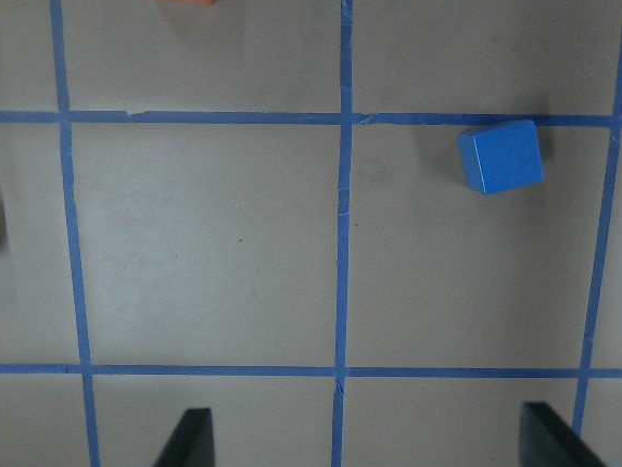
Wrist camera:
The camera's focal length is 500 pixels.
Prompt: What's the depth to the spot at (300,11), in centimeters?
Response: 42.4 cm

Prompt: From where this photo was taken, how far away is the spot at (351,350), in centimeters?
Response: 48.6 cm

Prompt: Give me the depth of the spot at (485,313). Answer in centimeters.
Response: 47.5 cm

